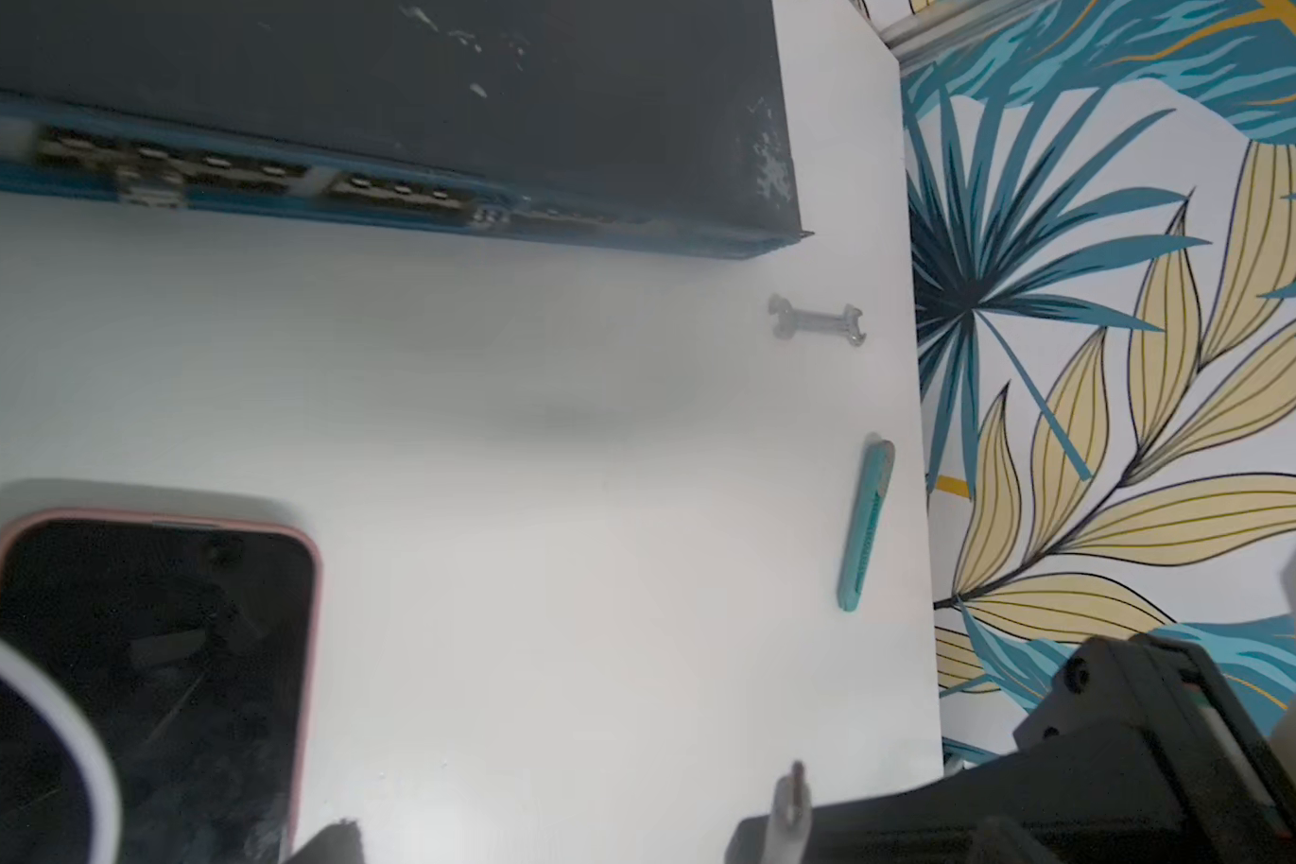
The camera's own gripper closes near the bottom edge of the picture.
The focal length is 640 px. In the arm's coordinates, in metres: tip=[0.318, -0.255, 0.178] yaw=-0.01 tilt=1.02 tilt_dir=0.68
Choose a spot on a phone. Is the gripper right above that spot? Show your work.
Phone: at (159, 613)
Where the gripper would land: (271, 706)
Error right in the image ~ -0.028 m
Error up in the image ~ 0.027 m
Image right, in the arm's axes = (cos(yaw), sin(yaw)) = (cos(-0.01), sin(-0.01)) = (1.000, -0.010)
Image up, in the arm's axes = (-sin(yaw), cos(yaw)) = (0.010, 1.000)
Move = error right * image right + error up * image up = -0.028 * (1.000, -0.010) + 0.027 * (0.010, 1.000) = (-0.028, 0.027) m
Target = tip + move = (0.318, -0.255) + (-0.028, 0.027) = (0.290, -0.228) m
Distance to move = sqrt((-0.028)**2 + 0.027**2) = 0.039 m
Lined up (within 0.02 m)? 0.039 >= 0.02, so no
